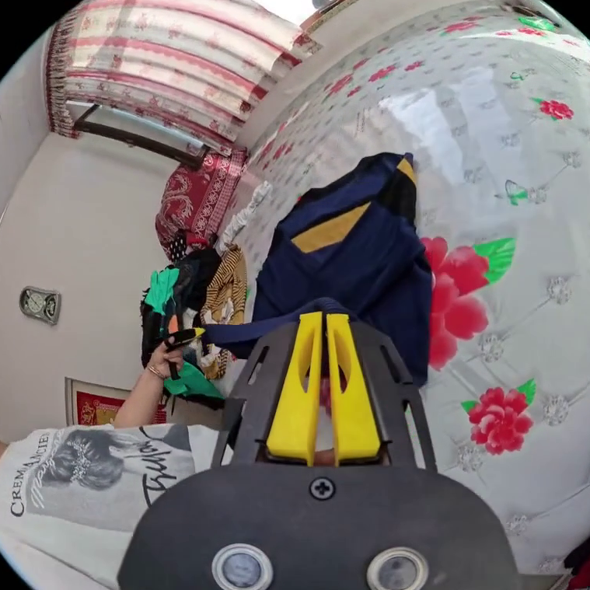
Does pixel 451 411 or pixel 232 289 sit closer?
pixel 451 411

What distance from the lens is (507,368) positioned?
15.7 centimetres

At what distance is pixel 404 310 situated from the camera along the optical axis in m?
0.288

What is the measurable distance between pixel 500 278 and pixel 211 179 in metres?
2.058

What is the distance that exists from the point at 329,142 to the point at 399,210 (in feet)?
1.685

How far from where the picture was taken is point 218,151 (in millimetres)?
1697

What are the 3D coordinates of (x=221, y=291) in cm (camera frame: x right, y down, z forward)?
(-34.3, -1.9, 99.4)

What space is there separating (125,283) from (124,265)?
169mm

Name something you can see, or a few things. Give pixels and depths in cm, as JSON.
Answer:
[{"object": "sweater", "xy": [351, 266], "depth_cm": 39.9}]

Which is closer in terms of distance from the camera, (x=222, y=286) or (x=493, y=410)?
(x=493, y=410)

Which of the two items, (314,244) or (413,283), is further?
(314,244)

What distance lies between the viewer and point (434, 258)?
0.275 metres

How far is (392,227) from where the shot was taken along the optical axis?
13.75 inches

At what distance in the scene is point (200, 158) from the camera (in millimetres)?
1646

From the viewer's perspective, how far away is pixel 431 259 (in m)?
0.280

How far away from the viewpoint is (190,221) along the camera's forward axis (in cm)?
163.1

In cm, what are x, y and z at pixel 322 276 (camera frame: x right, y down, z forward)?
(5.6, -4.0, 45.7)

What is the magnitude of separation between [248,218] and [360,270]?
0.874m
